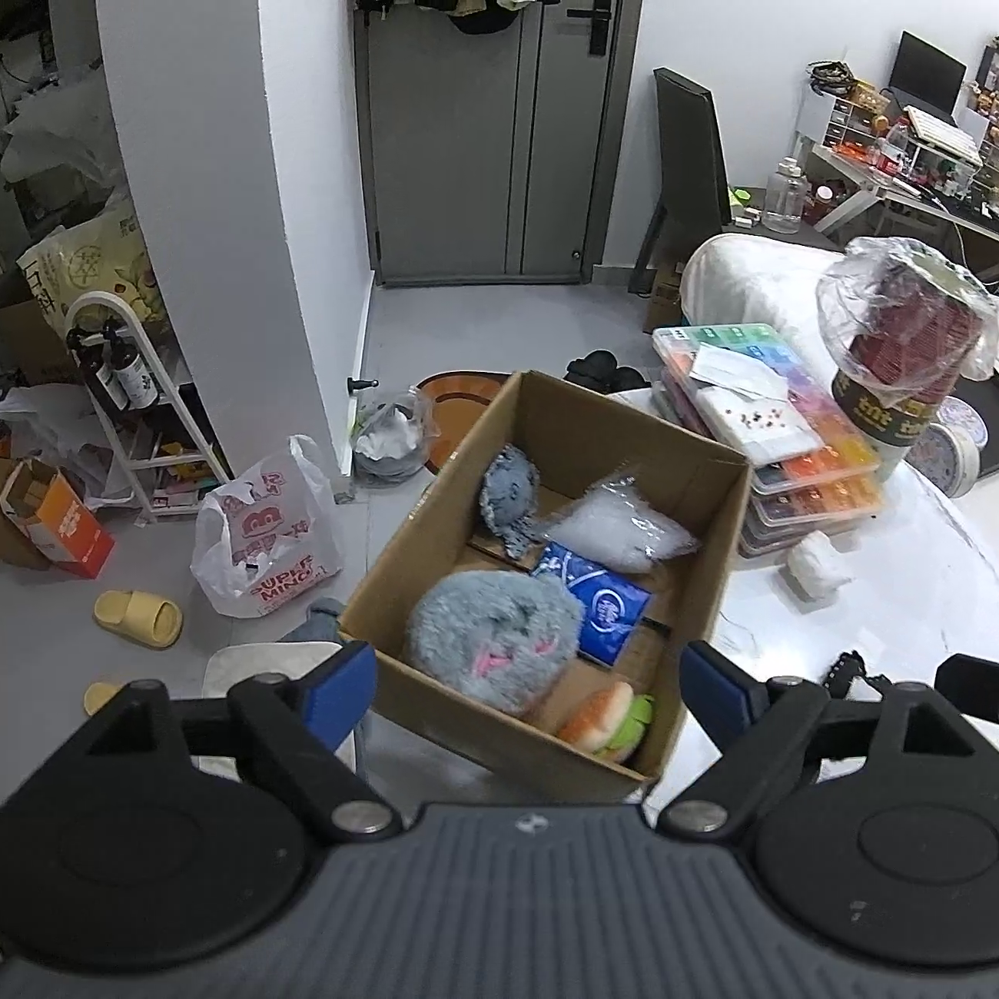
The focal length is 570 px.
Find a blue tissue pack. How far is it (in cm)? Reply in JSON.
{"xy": [601, 604], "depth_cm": 33.4}
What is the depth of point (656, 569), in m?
0.371
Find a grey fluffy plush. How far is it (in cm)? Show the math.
Location: (495, 635)
Edges: (418, 601), (571, 661)
Span in pixels = sqrt((571 - 418)^2 + (661 - 601)^2) = 164 px
Actual span: about 7.9 cm
Distance = focal length * actual span / span in pixels = 570 * 7.9 / 164 = 27.5 cm
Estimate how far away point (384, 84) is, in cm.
126.0
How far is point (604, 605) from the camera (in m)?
0.334
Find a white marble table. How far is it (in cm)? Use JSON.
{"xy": [881, 552], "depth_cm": 41.5}
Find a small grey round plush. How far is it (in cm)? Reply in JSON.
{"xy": [509, 496], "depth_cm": 35.8}
